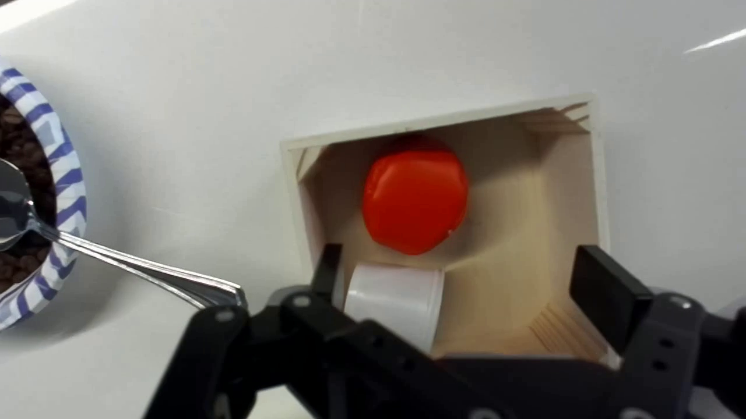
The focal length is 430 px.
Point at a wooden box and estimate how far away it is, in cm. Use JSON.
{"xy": [527, 147], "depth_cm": 23.4}
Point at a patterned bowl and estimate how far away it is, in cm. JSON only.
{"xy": [27, 297], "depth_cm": 21.2}
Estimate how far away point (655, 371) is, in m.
0.08
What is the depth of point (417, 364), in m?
0.09
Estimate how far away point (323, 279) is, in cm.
13.0
